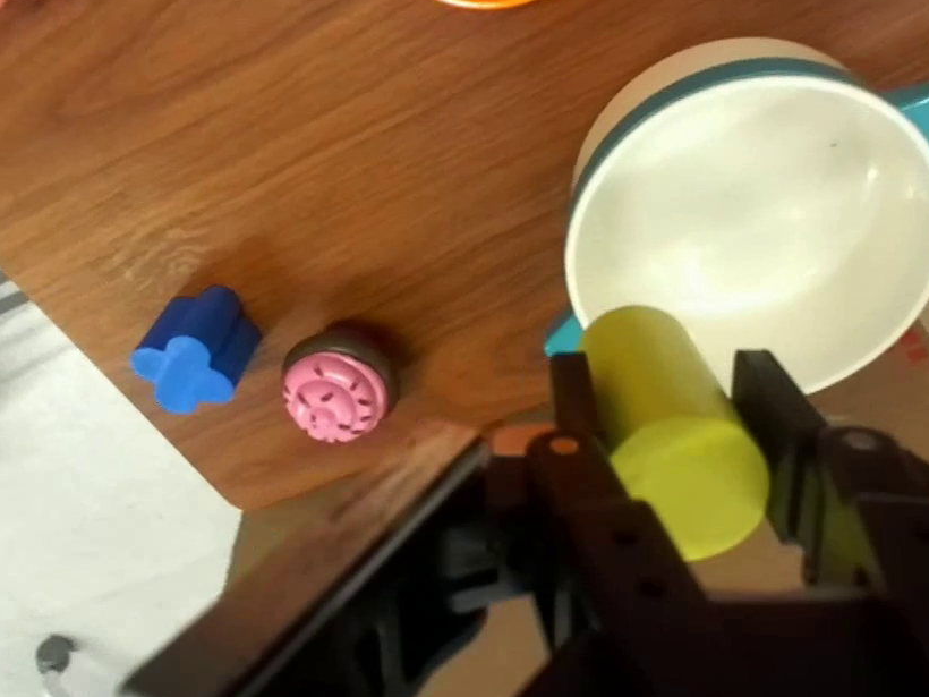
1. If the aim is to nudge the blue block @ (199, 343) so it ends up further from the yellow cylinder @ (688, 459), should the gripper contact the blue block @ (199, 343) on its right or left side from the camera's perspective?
right
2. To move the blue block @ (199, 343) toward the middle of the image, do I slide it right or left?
right
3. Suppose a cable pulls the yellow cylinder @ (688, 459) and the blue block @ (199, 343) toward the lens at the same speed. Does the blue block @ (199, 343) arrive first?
no
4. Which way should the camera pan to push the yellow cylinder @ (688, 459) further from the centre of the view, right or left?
left
